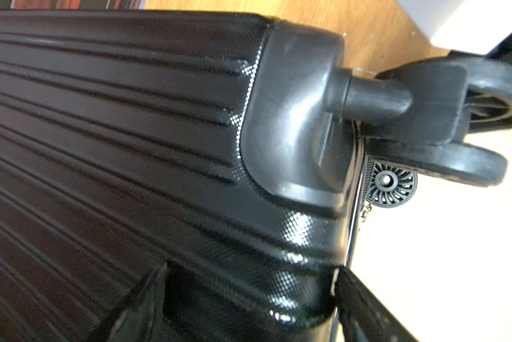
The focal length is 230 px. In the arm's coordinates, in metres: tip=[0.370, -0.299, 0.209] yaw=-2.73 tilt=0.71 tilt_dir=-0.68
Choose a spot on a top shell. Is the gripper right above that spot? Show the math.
Top shell: at (85, 117)
Going straight down, the gripper lands at: (240, 274)
Offset right in the image ≈ -0.083 m
Offset up in the image ≈ 0.067 m
Image right, in the arm's axes = (cos(yaw), sin(yaw)) = (cos(-2.73), sin(-2.73)) = (-0.916, -0.400)
Image up, in the arm's axes = (-sin(yaw), cos(yaw)) = (0.400, -0.916)
Move = offset right × image right + offset up × image up = -0.083 × (-0.916, -0.400) + 0.067 × (0.400, -0.916) = (0.103, -0.028) m
Target = tip + move = (0.370, -0.299) + (0.103, -0.028) = (0.473, -0.327) m
Length of the move = √(0.103² + (-0.028)²) = 0.107 m
Lined up (within 0.02 m)? 0.107 ≥ 0.02, so no
